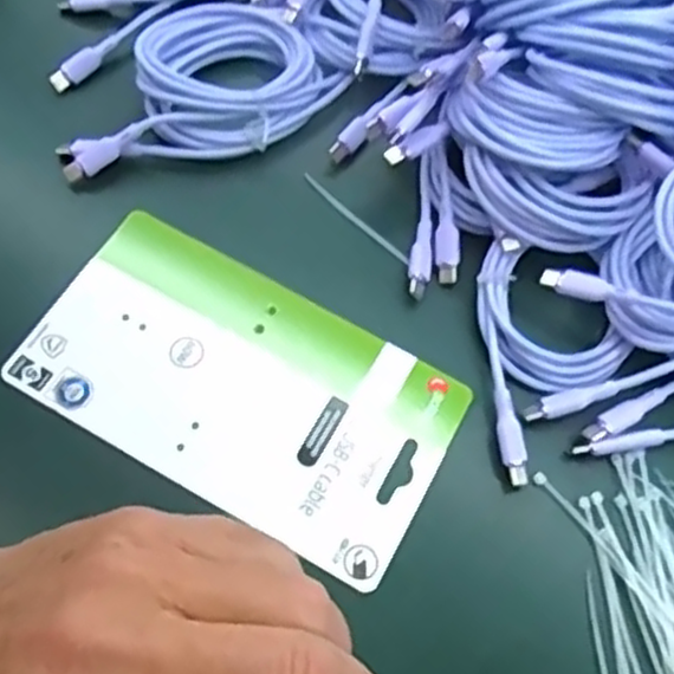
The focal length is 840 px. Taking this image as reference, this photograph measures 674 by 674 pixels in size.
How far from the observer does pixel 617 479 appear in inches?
14.08

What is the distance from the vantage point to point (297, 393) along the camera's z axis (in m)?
0.363

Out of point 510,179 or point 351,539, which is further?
point 510,179

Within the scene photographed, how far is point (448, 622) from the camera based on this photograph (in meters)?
0.331

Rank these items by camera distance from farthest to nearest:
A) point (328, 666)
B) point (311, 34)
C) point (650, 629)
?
1. point (311, 34)
2. point (650, 629)
3. point (328, 666)

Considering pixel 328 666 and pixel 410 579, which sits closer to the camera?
pixel 328 666

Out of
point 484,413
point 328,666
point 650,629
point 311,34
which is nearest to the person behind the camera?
point 328,666

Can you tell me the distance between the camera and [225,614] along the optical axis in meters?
0.201

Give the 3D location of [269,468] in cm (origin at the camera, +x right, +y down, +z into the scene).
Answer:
(-2.8, 5.4, 34.7)

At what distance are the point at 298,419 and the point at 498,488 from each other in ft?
0.292

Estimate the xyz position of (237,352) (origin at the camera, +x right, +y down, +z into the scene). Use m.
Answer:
(-0.044, 0.007, 0.368)

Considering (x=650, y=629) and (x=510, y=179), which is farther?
(x=510, y=179)

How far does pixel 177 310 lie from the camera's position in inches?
14.72

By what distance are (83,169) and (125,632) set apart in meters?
0.255

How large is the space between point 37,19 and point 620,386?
15.85 inches

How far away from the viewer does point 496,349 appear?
1.205 ft

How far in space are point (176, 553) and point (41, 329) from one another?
7.21 inches

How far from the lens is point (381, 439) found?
0.356 metres

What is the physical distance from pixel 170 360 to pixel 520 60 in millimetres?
207

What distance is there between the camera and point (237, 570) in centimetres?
21.3

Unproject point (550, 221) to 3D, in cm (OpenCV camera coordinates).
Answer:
(9.8, -5.3, 38.4)

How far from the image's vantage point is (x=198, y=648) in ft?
0.629

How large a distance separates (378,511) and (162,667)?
0.168 m
